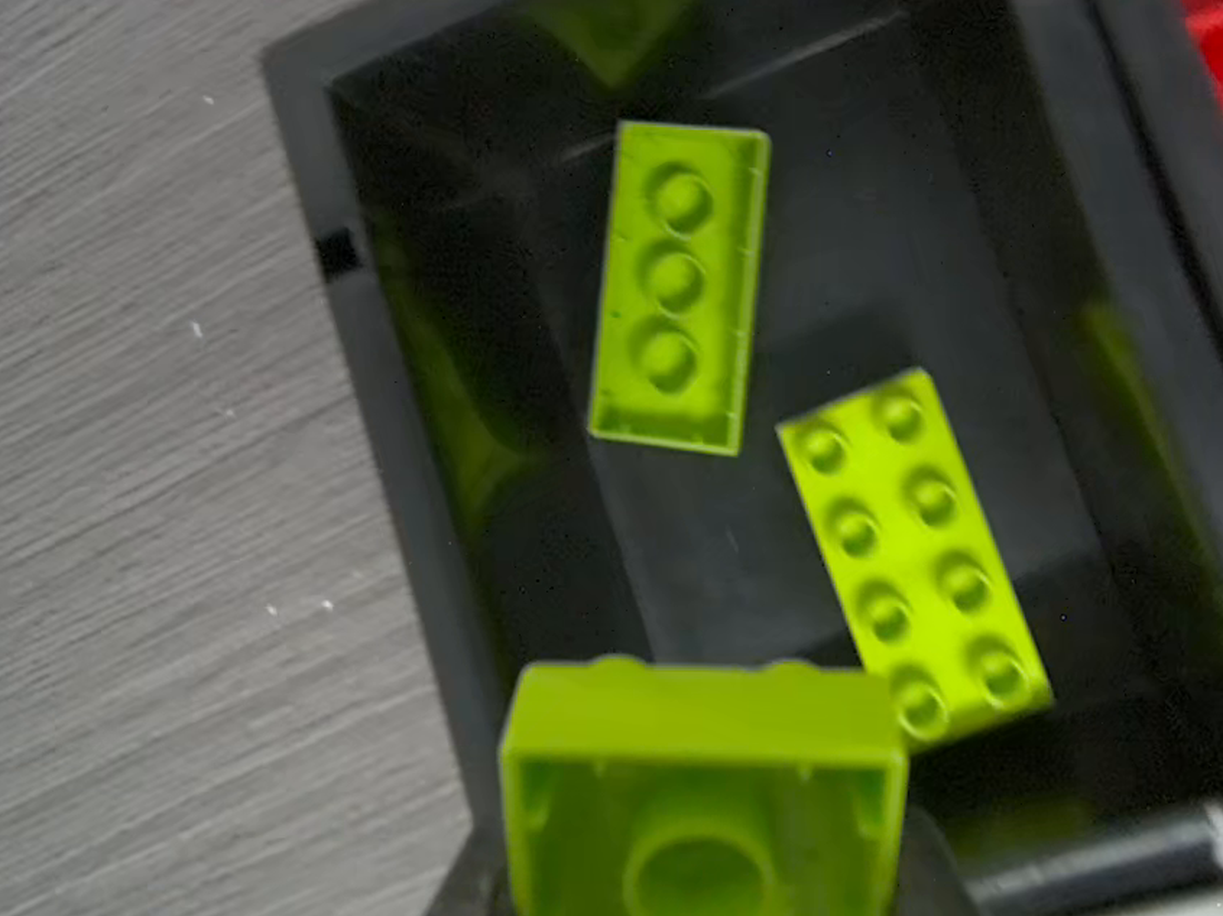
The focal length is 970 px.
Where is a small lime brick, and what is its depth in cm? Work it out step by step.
Pixel: (680, 270)
Opposite edges: (603, 279), (755, 294)
Span in the image = sqrt((755 - 603)^2 + (294 - 279)^2) = 153 px
Actual span ≈ 3.3 cm
Distance = focal length * actual span / span in the image = 970 * 3.3 / 153 = 20.9 cm
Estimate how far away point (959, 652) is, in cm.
18.6
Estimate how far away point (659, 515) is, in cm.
22.1
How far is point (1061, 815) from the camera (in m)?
0.170
